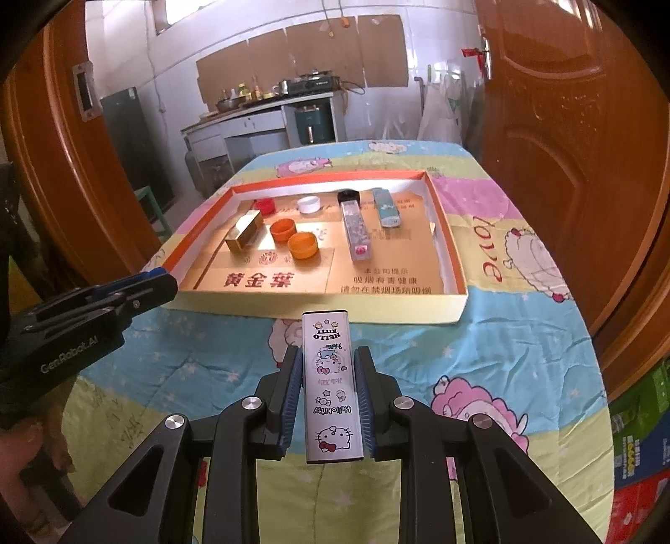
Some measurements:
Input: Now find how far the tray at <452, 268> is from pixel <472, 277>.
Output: The distance is about 34 mm.
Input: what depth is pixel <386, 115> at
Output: 1649 mm, roughly.
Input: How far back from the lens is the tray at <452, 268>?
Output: About 197 mm.
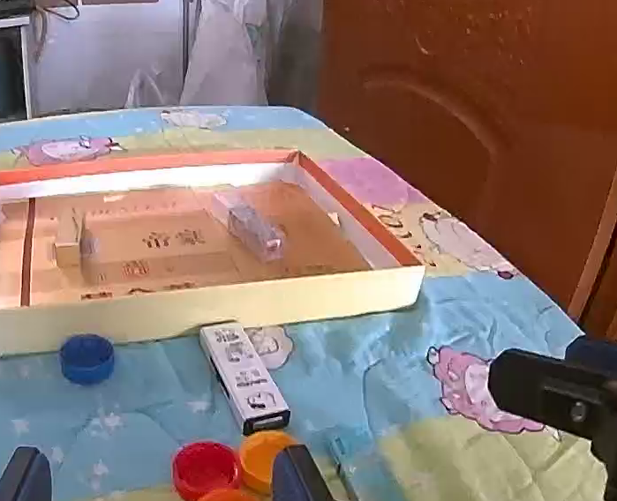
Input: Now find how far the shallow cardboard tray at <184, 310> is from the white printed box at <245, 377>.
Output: The distance is about 57 mm.
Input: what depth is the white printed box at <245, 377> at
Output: 277 mm, roughly.
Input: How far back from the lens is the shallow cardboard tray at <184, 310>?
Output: About 303 mm.
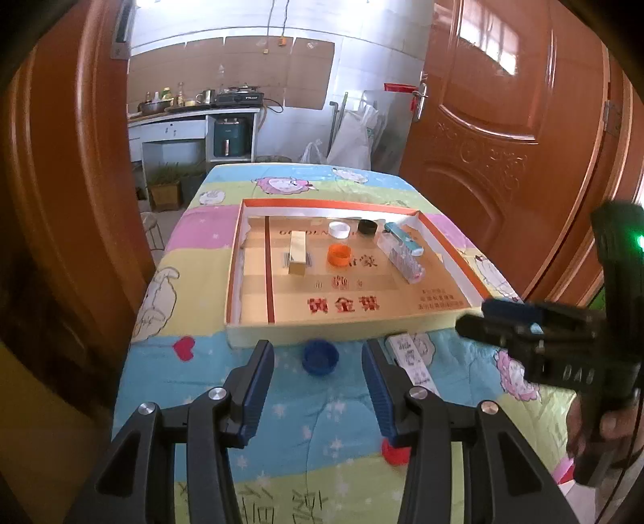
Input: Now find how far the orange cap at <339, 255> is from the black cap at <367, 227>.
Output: The distance is about 90 mm.
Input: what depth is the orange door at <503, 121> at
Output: 465 mm, roughly.
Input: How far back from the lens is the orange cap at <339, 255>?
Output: About 303 mm.
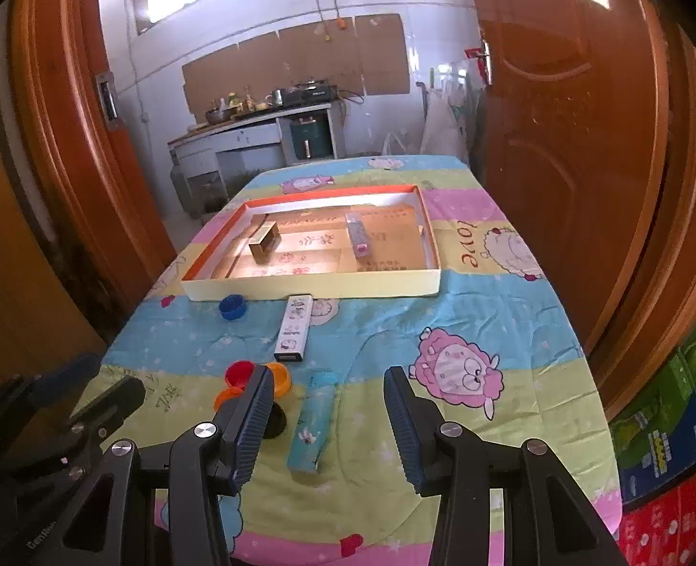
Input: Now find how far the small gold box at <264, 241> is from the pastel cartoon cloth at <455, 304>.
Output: The distance is about 263 mm.
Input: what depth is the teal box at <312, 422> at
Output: 193 mm, roughly.
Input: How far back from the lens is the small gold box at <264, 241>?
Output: About 397 mm.
